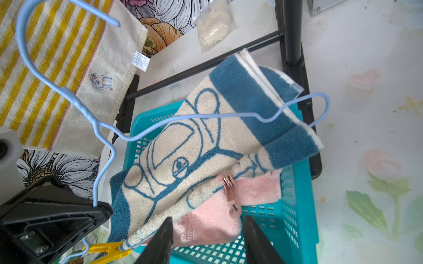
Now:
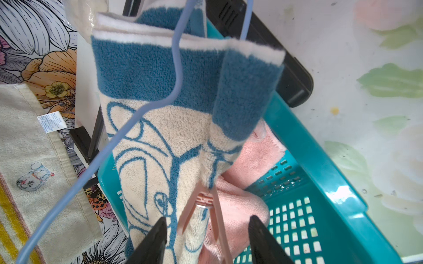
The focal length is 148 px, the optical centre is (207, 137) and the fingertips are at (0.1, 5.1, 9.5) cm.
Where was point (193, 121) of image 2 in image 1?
[246, 138]
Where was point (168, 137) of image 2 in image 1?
[224, 133]
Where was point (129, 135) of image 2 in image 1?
[200, 112]
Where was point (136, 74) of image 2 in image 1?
[240, 91]
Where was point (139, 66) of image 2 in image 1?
[247, 90]
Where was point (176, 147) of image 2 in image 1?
[223, 142]
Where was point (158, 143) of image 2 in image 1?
[213, 131]
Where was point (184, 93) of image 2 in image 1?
[255, 121]
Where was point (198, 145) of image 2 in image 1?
[238, 153]
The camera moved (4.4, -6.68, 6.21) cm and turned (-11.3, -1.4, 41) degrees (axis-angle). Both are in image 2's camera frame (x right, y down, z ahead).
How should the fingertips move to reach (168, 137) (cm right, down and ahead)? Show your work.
Match in image 1: (224, 133)
Lens distortion: small
With the camera's turn undone = (224, 133) rotated by (11.3, 1.4, -41) degrees = (211, 94)
Disparity in x = 211 - 168 = 43 px
Pixels from centre = 211 - 207 = 4 px
Depth = (focal length · move right - pixels from centre · move ahead) / disparity = (148 · 4.4 - 4 · 6.21) / 43 = (651.2 - 24.84) / 43 = 626.36 / 43 = 14.6 cm
Right of the camera = (x - centre x) · depth / focal length = (168 - 207) · 14.6 / 148 = -3.8 cm
Down from the camera = (y - centre y) · depth / focal length = (137 - 137) · 14.6 / 148 = 0.0 cm
Offset = (right, down, depth) - fingertips = (-3.8, 0.0, 14.6) - (0.1, 5.1, 9.5) = (-3.9, -5.1, 5.1) cm
Between the fingers? no
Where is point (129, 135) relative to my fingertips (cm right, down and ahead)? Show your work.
Match in image 1: (200, 112)
Lens distortion: small
With the camera's turn undone = (200, 112) rotated by (11.3, 1.4, -41) degrees = (177, 93)
Disparity in x = 177 - 129 = 48 px
Pixels from centre = 177 - 207 = -30 px
Depth = (focal length · move right - pixels from centre · move ahead) / disparity = (148 · 4.4 - (-30) · 6.21) / 48 = (651.2 - (-186.3)) / 48 = 837.5 / 48 = 17.4 cm
Right of the camera = (x - centre x) · depth / focal length = (129 - 207) · 17.4 / 148 = -9.2 cm
Down from the camera = (y - centre y) · depth / focal length = (135 - 137) · 17.4 / 148 = -0.2 cm
Offset = (right, down, depth) - fingertips = (-9.2, -0.2, 17.4) - (0.1, 5.1, 9.5) = (-9.3, -5.3, 7.9) cm
Between the fingers? no
